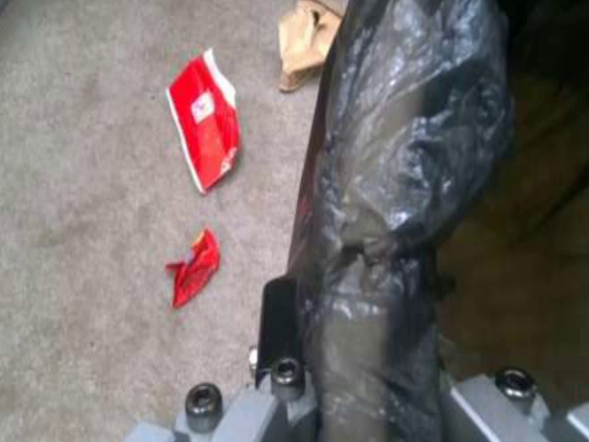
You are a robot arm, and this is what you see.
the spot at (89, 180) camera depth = 537 mm
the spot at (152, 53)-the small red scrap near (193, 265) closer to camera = The small red scrap near (193, 265)
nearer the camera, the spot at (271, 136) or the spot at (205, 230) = The spot at (205, 230)
